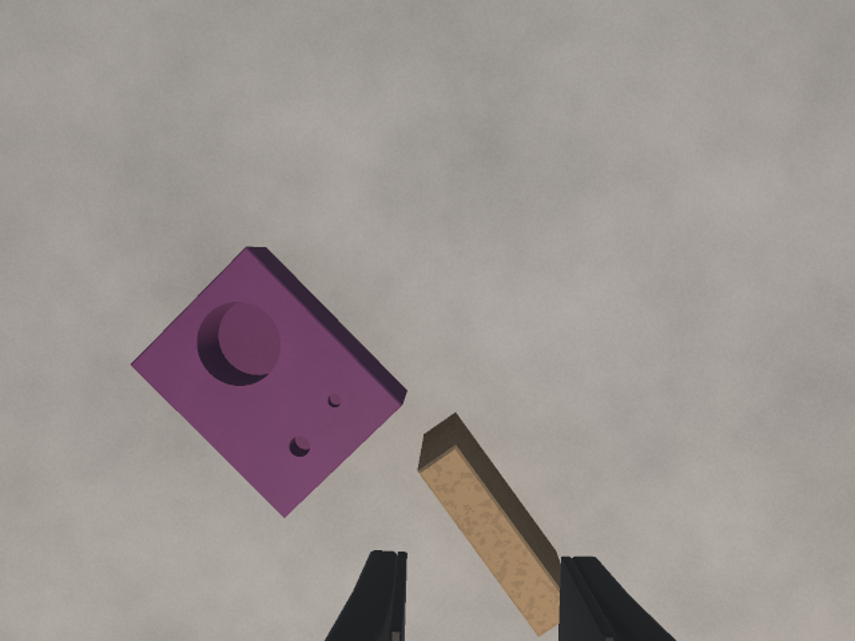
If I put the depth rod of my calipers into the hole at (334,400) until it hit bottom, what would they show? About 0.4 centimeters.
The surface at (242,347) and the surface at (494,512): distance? About 10.1 centimeters.
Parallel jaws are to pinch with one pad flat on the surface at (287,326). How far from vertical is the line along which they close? About 0 degrees.
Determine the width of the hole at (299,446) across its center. About 0.7 centimeters.
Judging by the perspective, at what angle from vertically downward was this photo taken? About 6 degrees.
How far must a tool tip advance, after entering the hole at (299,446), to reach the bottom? About 0.9 centimeters.
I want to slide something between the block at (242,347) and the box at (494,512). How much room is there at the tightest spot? About 1.5 centimeters.
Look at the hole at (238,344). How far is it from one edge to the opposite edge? About 2.6 centimeters.
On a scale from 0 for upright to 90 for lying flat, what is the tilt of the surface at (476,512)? About 90 degrees.
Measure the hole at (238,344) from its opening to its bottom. About 2.0 centimeters.
